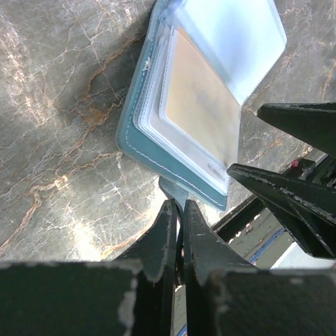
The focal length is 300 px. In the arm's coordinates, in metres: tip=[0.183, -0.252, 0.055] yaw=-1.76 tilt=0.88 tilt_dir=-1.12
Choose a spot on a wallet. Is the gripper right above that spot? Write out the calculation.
Wallet: pixel (129, 143)
Going straight down, the gripper lands at: (124, 177)
Gap right in the image ≈ -0.018 m
Gap up in the image ≈ 0.033 m
Image right, in the arm's axes = (cos(yaw), sin(yaw)) = (cos(-1.76), sin(-1.76)) = (-0.188, -0.982)
Image up, in the arm's axes = (-sin(yaw), cos(yaw)) = (0.982, -0.188)
Move = gap right × image right + gap up × image up = -0.018 × (-0.188, -0.982) + 0.033 × (0.982, -0.188) = (0.036, 0.011) m
Target = tip + move = (0.183, -0.252) + (0.036, 0.011) = (0.219, -0.241) m
Length of the move = √(0.036² + 0.011²) = 0.038 m
Lined up (within 0.02 m)? 0.038 ≥ 0.02, so no
